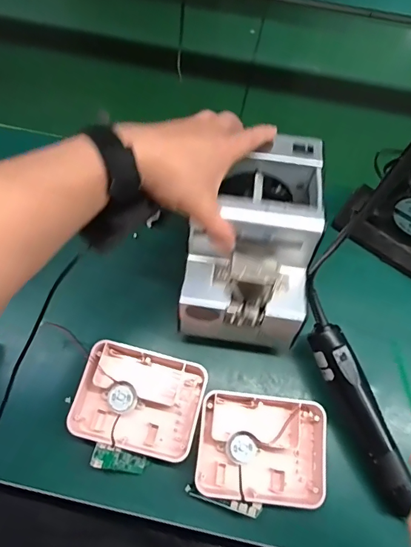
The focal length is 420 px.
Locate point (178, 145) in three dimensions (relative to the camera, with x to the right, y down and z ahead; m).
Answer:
(-0.022, -0.102, 0.332)

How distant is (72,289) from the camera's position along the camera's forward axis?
1.580ft

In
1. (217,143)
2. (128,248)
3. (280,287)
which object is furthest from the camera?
(128,248)

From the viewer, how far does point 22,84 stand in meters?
0.692

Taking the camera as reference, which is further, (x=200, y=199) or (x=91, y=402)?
(x=91, y=402)

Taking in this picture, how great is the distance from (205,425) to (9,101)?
61.4cm

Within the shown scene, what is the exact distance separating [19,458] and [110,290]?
20.6 cm

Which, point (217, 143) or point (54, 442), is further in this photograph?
point (54, 442)

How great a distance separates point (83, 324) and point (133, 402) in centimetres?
11.8

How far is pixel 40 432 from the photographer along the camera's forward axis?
0.456m

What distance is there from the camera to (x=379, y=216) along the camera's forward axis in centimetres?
51.3

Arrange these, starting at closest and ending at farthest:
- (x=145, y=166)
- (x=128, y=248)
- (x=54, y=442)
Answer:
1. (x=145, y=166)
2. (x=54, y=442)
3. (x=128, y=248)

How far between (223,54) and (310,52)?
0.570ft

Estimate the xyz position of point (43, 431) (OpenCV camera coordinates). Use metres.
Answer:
(-0.178, 0.174, 0.456)

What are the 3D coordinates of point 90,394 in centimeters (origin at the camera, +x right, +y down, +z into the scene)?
(-12.7, 13.4, 46.0)

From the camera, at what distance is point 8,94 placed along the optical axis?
69.3cm

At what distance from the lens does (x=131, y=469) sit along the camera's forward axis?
1.419ft

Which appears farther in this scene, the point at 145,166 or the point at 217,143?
the point at 217,143

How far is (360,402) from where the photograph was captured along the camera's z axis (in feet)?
1.392

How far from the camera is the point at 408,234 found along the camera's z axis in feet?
1.652

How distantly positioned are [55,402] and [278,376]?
0.260m

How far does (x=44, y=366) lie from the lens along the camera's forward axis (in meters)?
0.479

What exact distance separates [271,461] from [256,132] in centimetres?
33.9
